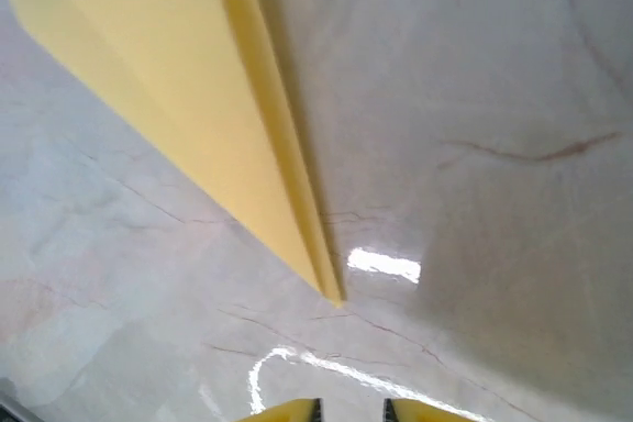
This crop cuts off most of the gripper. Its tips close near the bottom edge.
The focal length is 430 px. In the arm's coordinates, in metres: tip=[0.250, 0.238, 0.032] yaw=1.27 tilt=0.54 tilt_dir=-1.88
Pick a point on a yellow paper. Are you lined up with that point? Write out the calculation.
Yellow paper: pixel (181, 63)
Where the gripper would land: (403, 355)
Gap right in the picture ≈ -0.060 m
Gap up in the picture ≈ 0.069 m
Picture right, in the arm's axes = (cos(yaw), sin(yaw)) = (cos(1.27), sin(1.27)) = (0.296, 0.955)
Picture up, in the arm's axes = (-sin(yaw), cos(yaw)) = (-0.955, 0.296)
Move = gap right · picture right + gap up · picture up = -0.060 · (0.296, 0.955) + 0.069 · (-0.955, 0.296) = (-0.084, -0.037) m
New position = tip + move = (0.250, 0.238) + (-0.084, -0.037) = (0.166, 0.201) m
Distance to move = √((-0.084)² + (-0.037)²) = 0.092 m
Lined up (within 0.02 m)? 0.092 ≥ 0.02, so no
